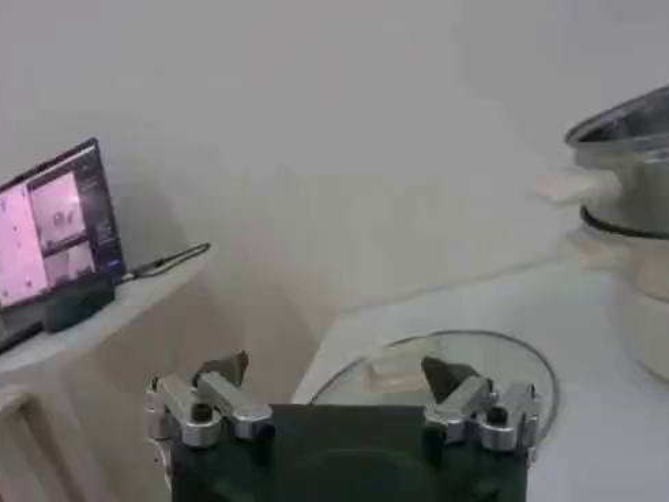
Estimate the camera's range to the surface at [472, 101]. 27.2 inches
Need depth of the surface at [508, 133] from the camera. 27.2 inches
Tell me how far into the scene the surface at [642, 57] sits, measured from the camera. 24.1 inches
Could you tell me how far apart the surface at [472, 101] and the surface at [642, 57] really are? 8.6 inches
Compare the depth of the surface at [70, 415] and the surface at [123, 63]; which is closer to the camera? the surface at [123, 63]
